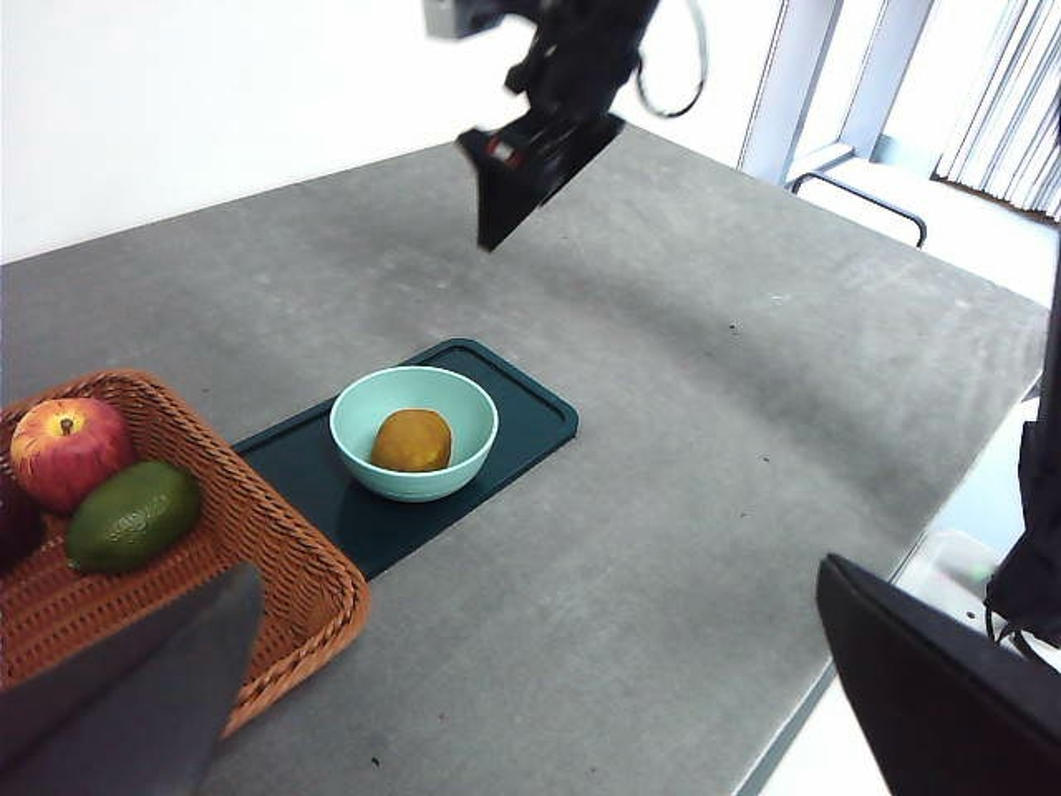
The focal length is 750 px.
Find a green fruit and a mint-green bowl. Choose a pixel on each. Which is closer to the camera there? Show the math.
Green fruit: pixel (141, 509), depth ≈ 46.0 cm
Mint-green bowl: pixel (388, 390), depth ≈ 59.9 cm
Comparison: 46.0 < 59.9
Answer: green fruit
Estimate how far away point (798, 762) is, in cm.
45.2
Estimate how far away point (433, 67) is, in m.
1.00
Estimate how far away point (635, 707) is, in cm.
46.3
